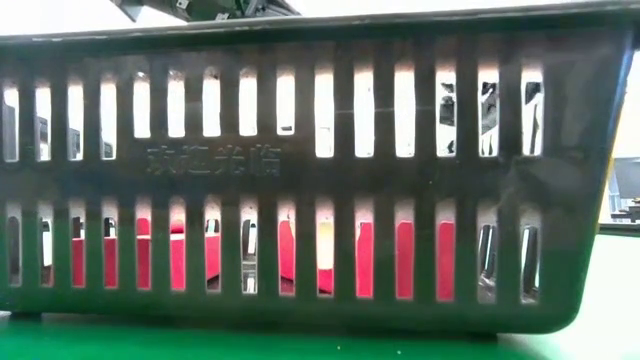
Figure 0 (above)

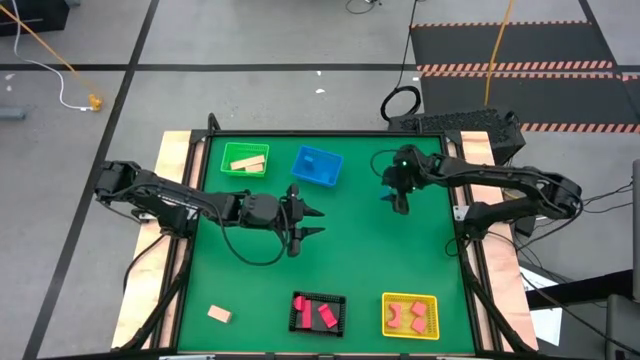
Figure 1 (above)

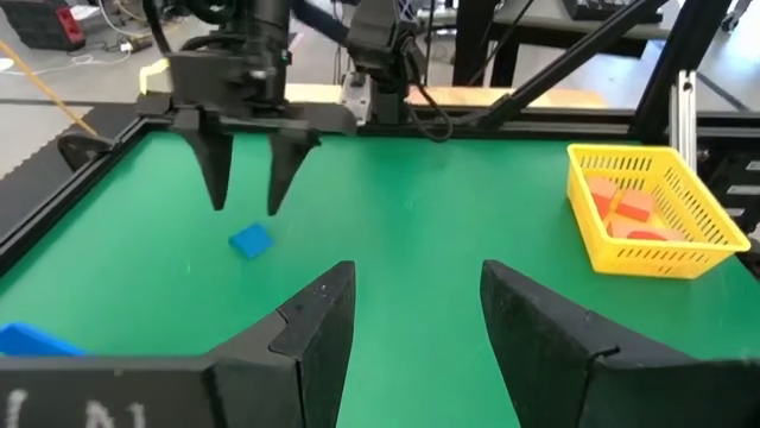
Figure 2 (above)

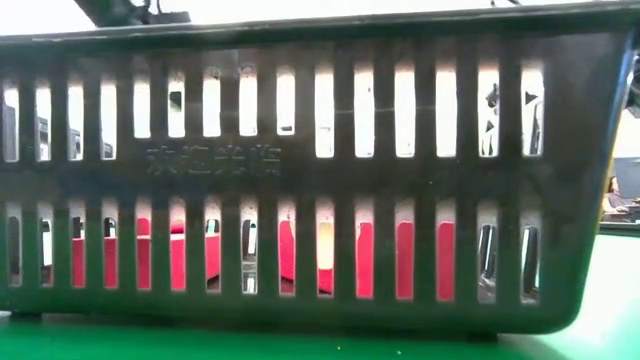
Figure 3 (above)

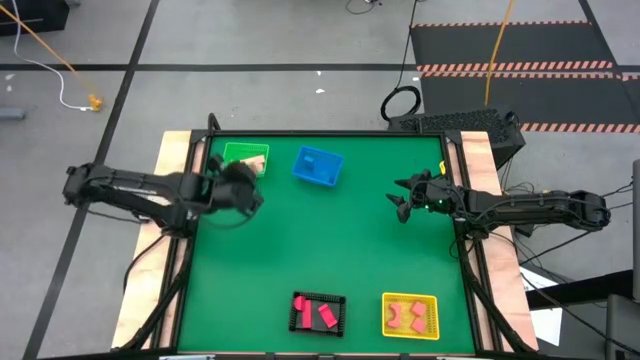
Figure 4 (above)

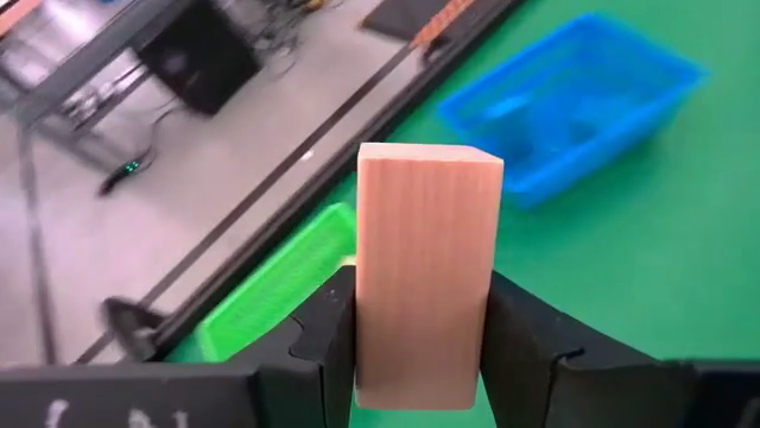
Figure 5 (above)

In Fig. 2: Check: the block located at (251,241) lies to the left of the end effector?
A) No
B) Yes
B
